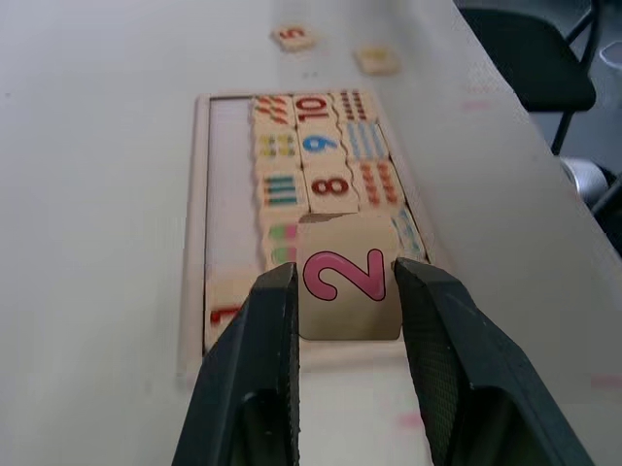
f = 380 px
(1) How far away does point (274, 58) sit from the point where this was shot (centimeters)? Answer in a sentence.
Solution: Point (274, 58) sits about 31.0 cm away.
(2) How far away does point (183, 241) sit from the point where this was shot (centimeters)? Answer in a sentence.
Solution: Point (183, 241) sits about 20.3 cm away.
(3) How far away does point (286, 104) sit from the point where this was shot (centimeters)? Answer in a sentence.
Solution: Point (286, 104) sits about 26.5 cm away.
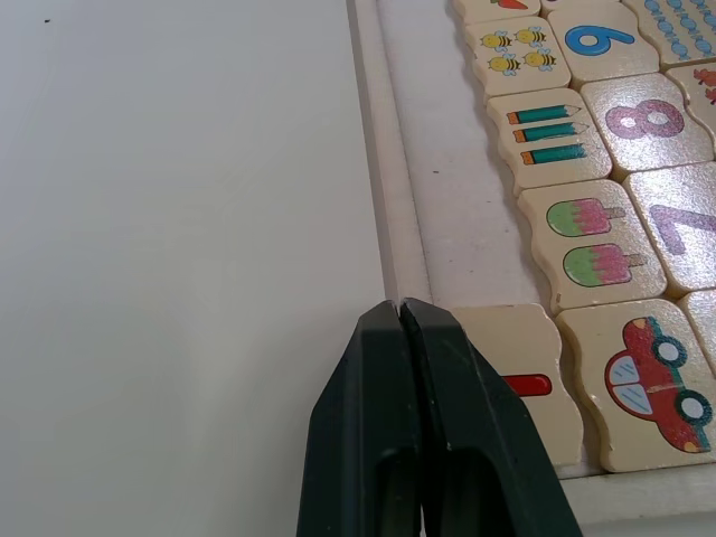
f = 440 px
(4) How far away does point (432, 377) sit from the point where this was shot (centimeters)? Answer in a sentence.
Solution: Point (432, 377) sits about 6.7 cm away.
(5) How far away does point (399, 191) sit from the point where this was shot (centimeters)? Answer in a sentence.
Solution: Point (399, 191) sits about 13.0 cm away.
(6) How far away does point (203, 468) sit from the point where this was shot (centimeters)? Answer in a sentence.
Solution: Point (203, 468) sits about 10.6 cm away.
